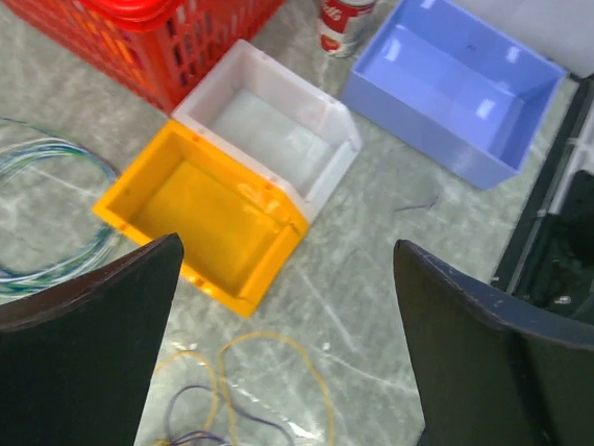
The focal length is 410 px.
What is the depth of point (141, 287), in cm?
11.4
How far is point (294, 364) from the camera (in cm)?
43.8
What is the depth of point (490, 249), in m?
0.51
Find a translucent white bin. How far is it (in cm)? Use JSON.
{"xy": [276, 123], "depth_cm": 51.2}
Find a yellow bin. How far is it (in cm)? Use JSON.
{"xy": [239, 226], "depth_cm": 46.9}
